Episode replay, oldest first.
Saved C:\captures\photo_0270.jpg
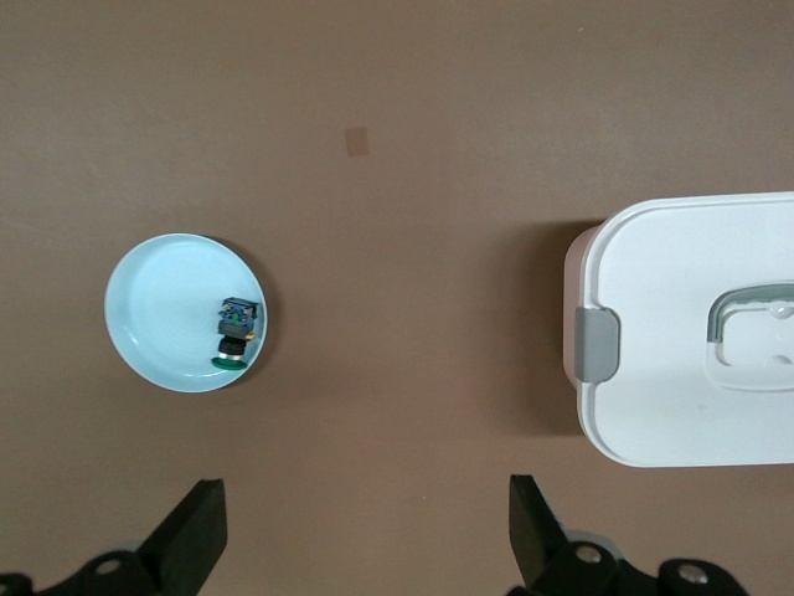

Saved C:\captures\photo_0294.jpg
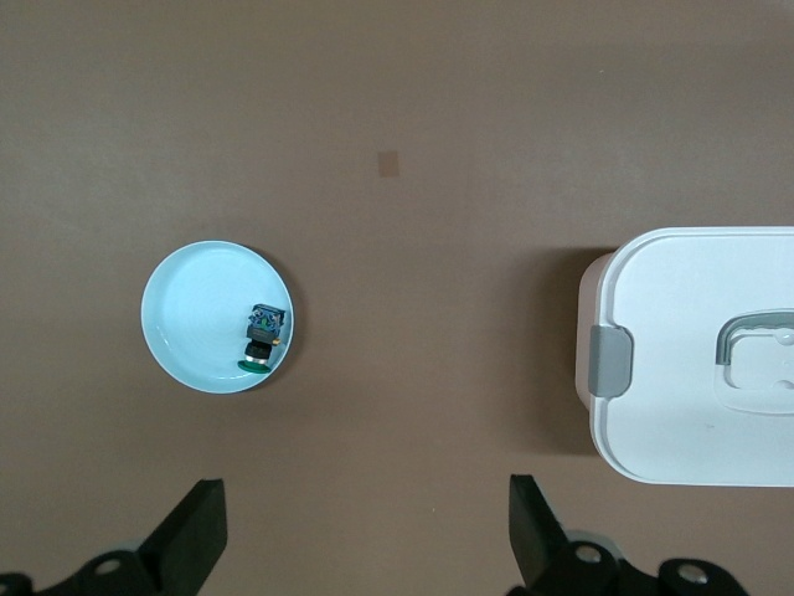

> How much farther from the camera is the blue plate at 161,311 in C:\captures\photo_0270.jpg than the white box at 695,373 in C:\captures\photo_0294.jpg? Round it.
0.13 m
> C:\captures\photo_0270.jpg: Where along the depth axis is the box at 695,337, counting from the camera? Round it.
0.40 m
